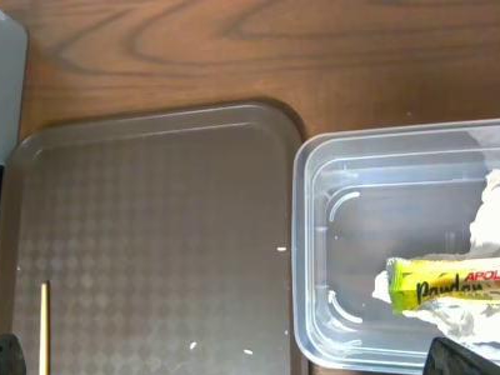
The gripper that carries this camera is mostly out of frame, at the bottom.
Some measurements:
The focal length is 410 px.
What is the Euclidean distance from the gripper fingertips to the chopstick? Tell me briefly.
Estimated at 34.6 centimetres.
